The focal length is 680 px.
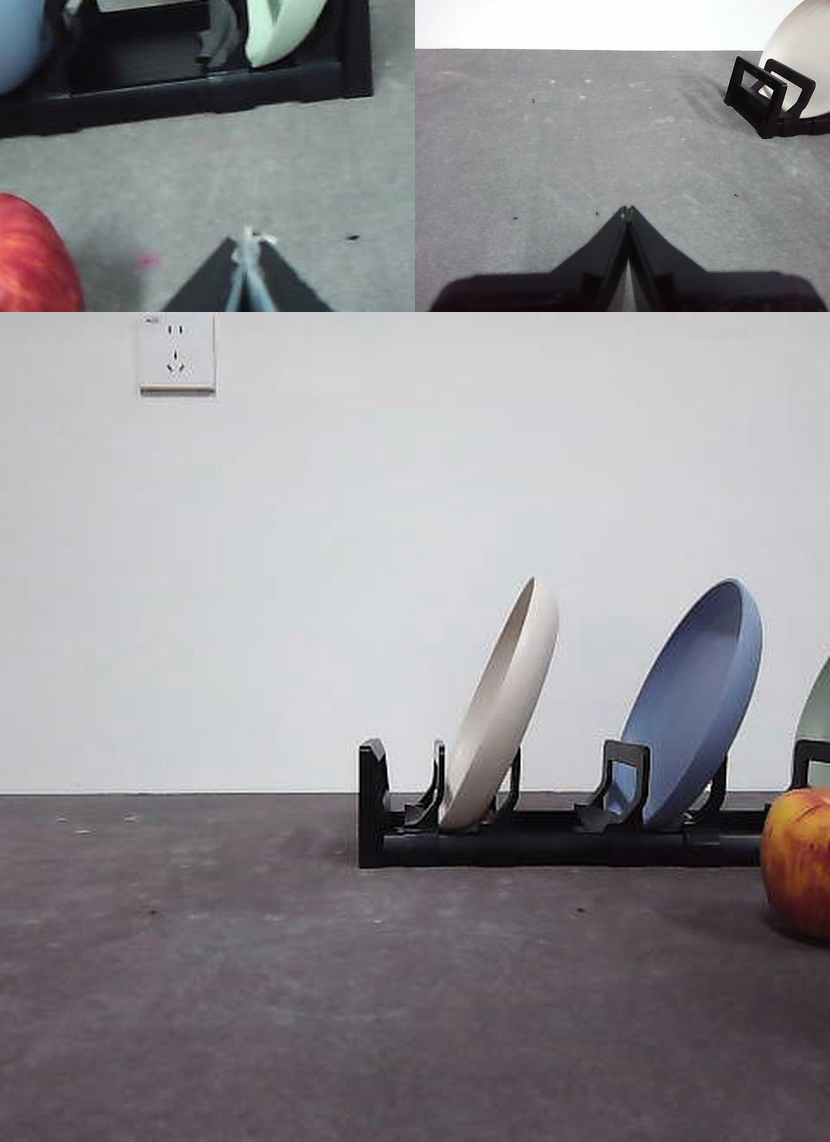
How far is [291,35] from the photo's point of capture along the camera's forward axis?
336 mm

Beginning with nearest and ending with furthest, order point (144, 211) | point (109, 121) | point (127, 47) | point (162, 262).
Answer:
point (162, 262), point (144, 211), point (109, 121), point (127, 47)

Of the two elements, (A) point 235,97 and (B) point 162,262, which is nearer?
(B) point 162,262

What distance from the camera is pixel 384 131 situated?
0.35m

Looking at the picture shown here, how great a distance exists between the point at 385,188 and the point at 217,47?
0.471 feet

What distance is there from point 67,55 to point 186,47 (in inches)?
3.58

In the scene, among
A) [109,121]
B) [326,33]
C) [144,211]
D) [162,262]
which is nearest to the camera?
[162,262]

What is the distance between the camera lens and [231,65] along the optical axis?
383 mm

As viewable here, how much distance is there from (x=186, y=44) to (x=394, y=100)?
0.15 meters

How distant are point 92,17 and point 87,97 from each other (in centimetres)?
9.6

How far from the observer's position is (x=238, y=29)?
16.23 inches

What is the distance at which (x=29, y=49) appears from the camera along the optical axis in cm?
35.6

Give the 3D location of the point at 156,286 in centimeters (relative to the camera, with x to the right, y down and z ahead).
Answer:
(-2.1, 5.5, 29.0)

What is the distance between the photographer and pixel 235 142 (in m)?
0.36

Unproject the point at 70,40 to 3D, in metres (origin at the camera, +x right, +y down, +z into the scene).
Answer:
(-0.079, -0.067, 0.398)

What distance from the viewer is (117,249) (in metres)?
0.31

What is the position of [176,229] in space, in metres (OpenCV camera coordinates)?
(-0.014, 0.034, 0.316)

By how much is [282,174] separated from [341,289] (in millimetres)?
79

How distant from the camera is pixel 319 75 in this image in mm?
372

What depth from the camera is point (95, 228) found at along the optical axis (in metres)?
0.33

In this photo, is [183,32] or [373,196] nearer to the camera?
[373,196]

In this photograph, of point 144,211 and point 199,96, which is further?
point 199,96

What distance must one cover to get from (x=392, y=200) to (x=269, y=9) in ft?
0.53
